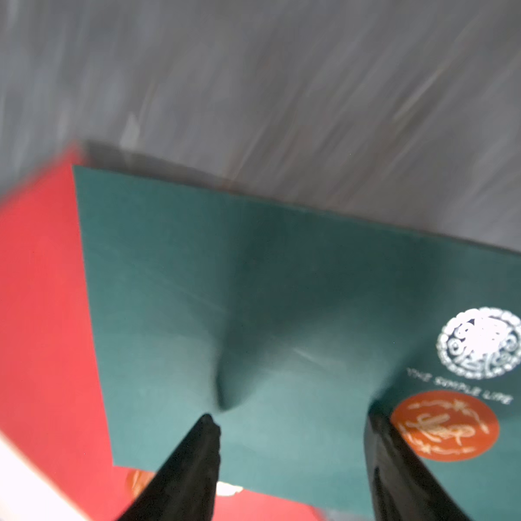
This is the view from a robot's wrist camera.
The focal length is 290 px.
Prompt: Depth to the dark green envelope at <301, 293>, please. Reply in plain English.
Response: Seen from the camera, the dark green envelope at <301, 293> lies at a depth of 8.2 cm.

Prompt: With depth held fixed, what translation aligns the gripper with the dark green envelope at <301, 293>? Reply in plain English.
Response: Aligning the claw with the dark green envelope at <301, 293> in the gripper's own frame takes 0.0 cm to the right and 4.4 cm up.

